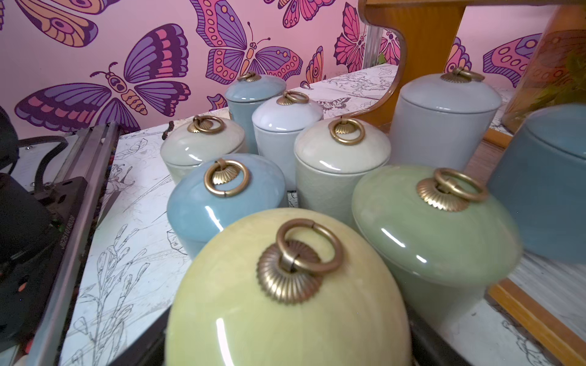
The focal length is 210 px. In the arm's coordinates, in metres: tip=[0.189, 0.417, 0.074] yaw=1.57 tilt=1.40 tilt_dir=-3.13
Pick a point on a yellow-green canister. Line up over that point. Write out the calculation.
Yellow-green canister: pixel (285, 301)
Where the gripper would land: (289, 297)
Offset right in the image ≈ 0.003 m
Offset up in the image ≈ -0.022 m
Image right, in the arm's axes = (cos(yaw), sin(yaw)) = (cos(1.57), sin(1.57)) = (0.001, 1.000)
Image up, in the arm's axes = (-sin(yaw), cos(yaw)) = (-1.000, 0.001)
Move = offset right · image right + offset up · image up = 0.003 · (0.001, 1.000) + (-0.022) · (-1.000, 0.001) = (0.022, 0.003) m
New position = tip + move = (0.189, 0.417) + (0.022, 0.003) = (0.211, 0.420) m
Distance to move = √(0.022² + 0.003²) = 0.022 m
Lined up to begin with (within 0.02 m)? 0.022 ≥ 0.02, so no
